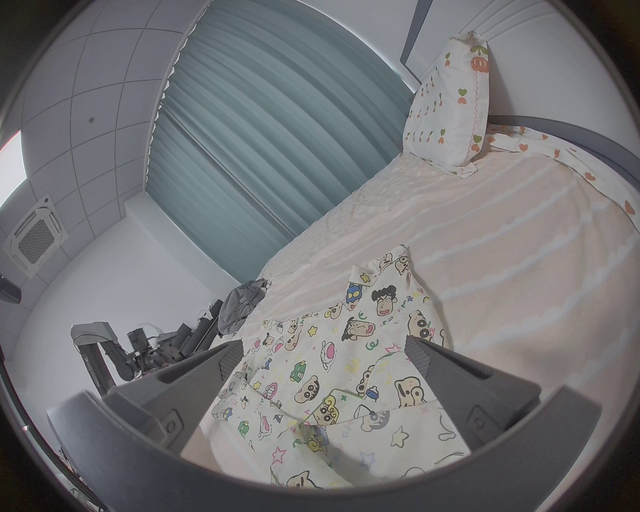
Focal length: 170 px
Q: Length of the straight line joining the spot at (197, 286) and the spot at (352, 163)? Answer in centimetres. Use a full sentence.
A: The straight-line distance between the spot at (197, 286) and the spot at (352, 163) is 278.0 centimetres.
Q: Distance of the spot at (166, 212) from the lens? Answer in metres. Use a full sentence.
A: In camera coordinates, the spot at (166, 212) has a depth of 2.263 metres.
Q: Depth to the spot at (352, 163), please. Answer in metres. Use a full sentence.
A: The spot at (352, 163) lies at roughly 1.309 metres from the camera.
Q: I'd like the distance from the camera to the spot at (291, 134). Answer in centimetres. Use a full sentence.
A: The spot at (291, 134) is at a depth of 126.5 centimetres.
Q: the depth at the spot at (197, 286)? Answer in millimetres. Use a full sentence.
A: Measured from the camera, the spot at (197, 286) is 2386 millimetres away.
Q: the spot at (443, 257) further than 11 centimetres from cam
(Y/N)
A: Y
